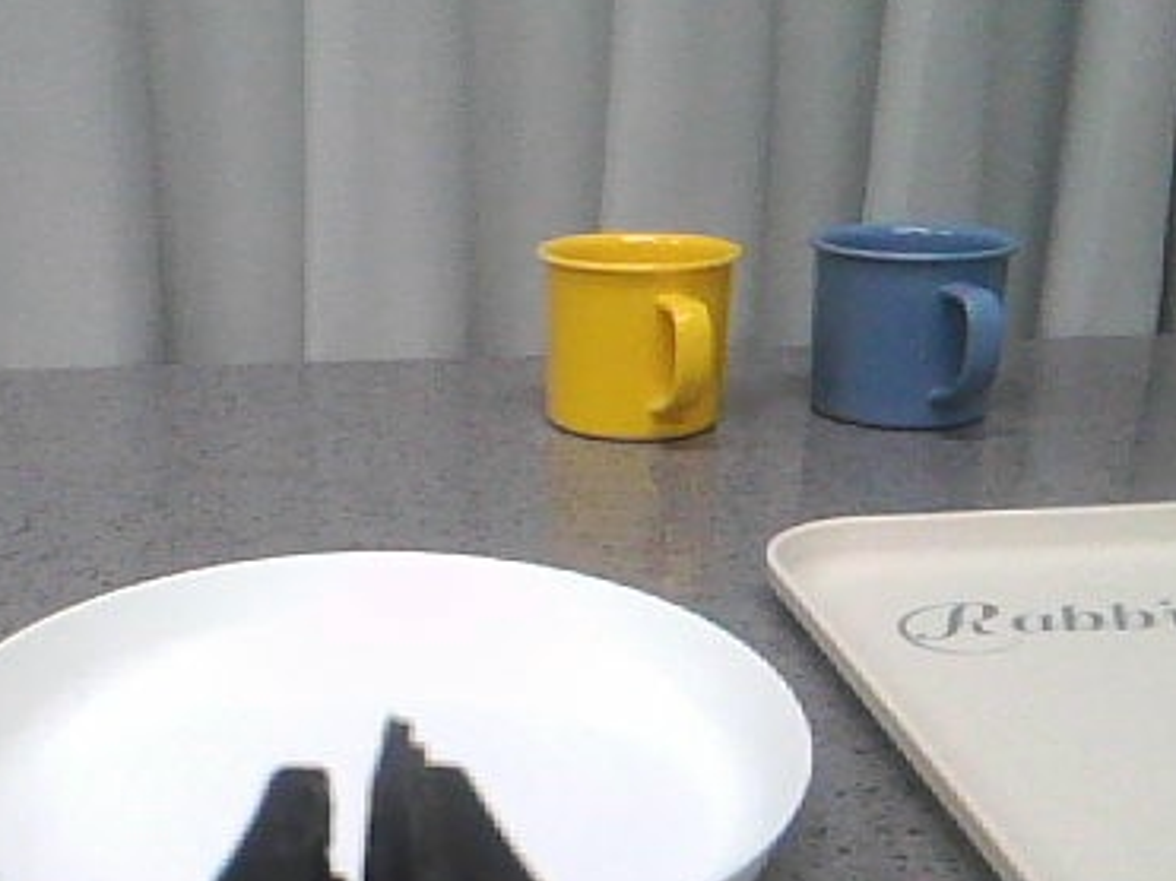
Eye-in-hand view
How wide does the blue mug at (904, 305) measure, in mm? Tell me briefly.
To fit around the blue mug at (904, 305), the fingers should spread 73 millimeters.

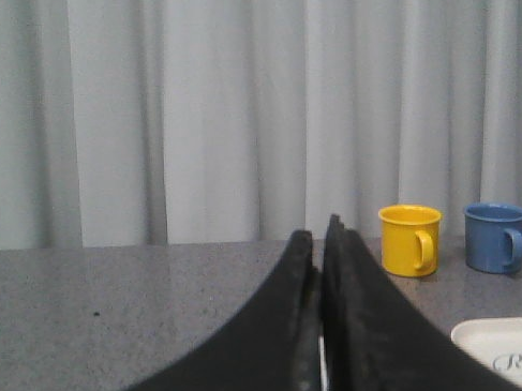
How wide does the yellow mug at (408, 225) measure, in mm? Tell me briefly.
To fit around the yellow mug at (408, 225), the fingers should spread 66 millimeters.

